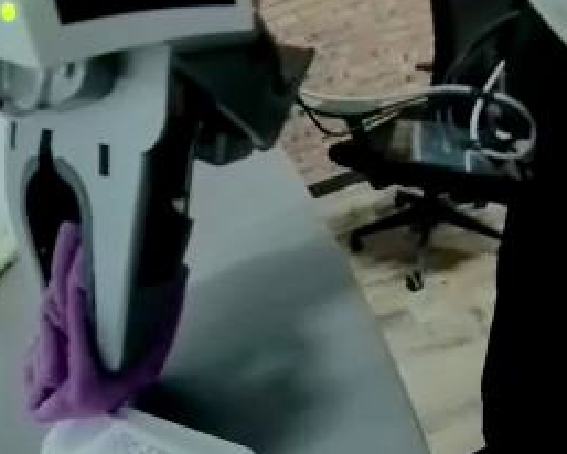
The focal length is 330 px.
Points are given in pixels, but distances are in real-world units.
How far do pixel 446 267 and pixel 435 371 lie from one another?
461 millimetres

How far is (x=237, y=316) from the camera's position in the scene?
20.3 cm

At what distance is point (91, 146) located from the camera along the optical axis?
95mm

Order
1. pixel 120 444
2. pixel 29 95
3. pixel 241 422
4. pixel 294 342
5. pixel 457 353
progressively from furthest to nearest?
pixel 457 353 > pixel 294 342 > pixel 241 422 > pixel 120 444 > pixel 29 95

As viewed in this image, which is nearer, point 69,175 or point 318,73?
point 69,175

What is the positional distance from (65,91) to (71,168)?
0.104 ft

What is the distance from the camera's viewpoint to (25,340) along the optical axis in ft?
0.913

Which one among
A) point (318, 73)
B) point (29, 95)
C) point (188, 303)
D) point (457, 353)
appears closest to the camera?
point (29, 95)

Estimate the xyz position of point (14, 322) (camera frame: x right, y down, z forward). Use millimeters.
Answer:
(-348, 102, 334)

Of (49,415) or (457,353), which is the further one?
(457,353)

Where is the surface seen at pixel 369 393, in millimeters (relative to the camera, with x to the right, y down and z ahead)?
(40, 68, 132)

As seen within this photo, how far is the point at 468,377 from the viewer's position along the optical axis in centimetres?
82.8

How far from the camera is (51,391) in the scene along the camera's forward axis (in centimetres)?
10.9

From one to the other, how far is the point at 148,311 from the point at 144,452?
0.061m

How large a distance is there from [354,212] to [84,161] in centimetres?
169.8

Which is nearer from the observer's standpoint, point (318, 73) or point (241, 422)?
point (241, 422)

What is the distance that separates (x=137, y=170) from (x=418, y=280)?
120.8 cm

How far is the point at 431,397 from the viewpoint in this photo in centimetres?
80.5

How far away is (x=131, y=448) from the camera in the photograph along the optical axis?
4.20 inches

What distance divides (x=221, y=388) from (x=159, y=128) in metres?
0.129

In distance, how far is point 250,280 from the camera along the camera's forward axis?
23.3 cm

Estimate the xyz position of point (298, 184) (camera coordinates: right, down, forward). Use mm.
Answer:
(16, -43, 354)

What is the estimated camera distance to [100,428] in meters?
0.119
